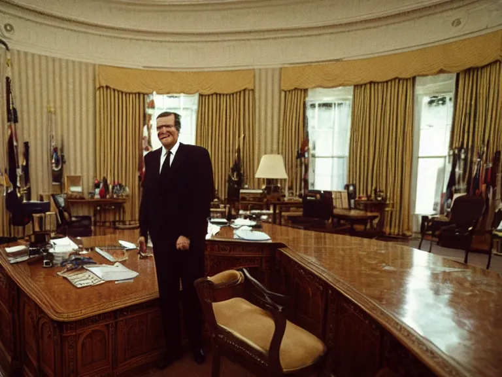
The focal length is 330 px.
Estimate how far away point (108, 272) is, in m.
2.18
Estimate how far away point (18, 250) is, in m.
2.48
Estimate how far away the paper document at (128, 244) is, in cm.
294.7
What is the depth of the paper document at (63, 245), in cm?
266.7
